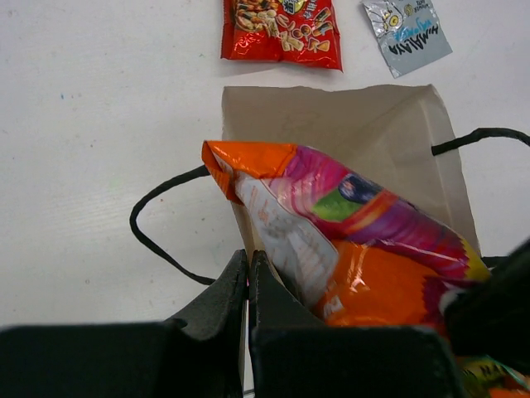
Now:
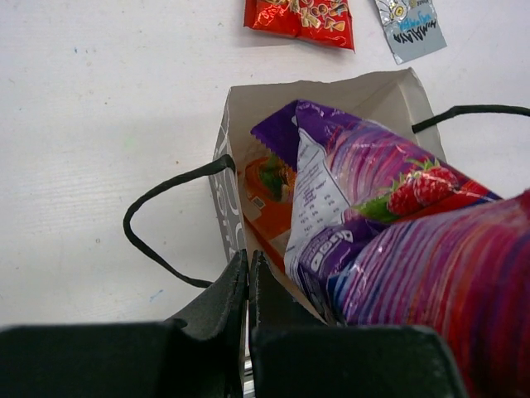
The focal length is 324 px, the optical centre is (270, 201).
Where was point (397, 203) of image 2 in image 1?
moved
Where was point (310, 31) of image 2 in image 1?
[292, 55]
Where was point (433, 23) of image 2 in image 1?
[435, 29]
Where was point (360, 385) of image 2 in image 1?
on the gripper
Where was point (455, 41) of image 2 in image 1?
[461, 46]
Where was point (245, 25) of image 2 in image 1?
[222, 56]
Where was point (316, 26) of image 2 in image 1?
[299, 49]
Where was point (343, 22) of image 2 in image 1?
[327, 42]
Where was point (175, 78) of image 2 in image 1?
[157, 115]
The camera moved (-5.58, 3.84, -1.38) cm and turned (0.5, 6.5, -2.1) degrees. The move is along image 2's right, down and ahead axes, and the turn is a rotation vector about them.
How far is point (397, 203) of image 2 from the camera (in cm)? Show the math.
In image 1: it moved, so can't triangulate
Depth by eye ≈ 8.6 cm
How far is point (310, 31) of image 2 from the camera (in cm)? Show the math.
In image 1: (292, 55)
Lens distortion: small
Corrected for the turn = (292, 55) rotated by (-0.5, -6.5, 2.1) degrees = (260, 59)
Disparity in x = 260 - 310 = -50 px
Pixels from centre = 260 - 270 = -10 px
Depth = (focal length · move right - pixels from centre · move ahead) / disparity = (324 · (-5.58) - (-10) · (-1.38)) / (-50) = (-1807.92 - 13.8) / (-50) = -1821.72 / (-50) = 36.4 cm
